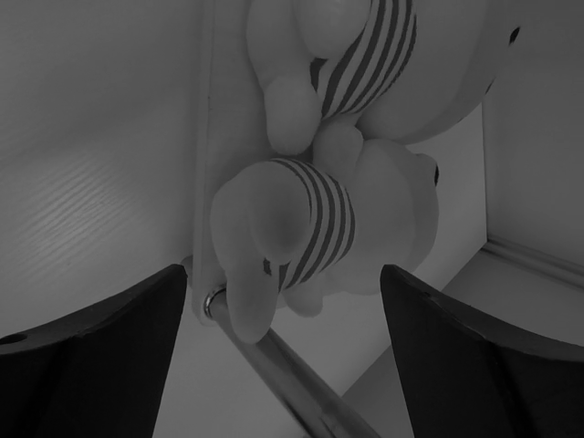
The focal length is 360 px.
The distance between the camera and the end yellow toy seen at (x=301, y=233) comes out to 19 cm.
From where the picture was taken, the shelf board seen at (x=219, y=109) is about 22 cm away.
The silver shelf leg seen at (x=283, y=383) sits 19 cm from the camera.
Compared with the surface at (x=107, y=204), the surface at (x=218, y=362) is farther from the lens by 12 cm.
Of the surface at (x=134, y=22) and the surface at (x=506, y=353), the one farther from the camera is the surface at (x=134, y=22).
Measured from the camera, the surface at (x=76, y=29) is 22 cm away.
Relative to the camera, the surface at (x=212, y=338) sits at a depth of 36 cm.
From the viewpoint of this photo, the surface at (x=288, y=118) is 19 cm away.
